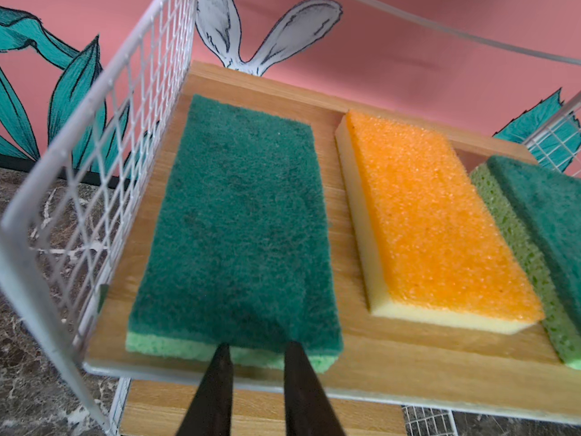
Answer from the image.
the green sponge @ [239, 277] grasp width (centimeters) = 6.6
deeper of the shelved orange sponge @ [442, 271] and the green sponge @ [239, 277] = shelved orange sponge
measured distance the green sponge @ [239, 277] to the shelved orange sponge @ [442, 271] (centimeters) = 9.0
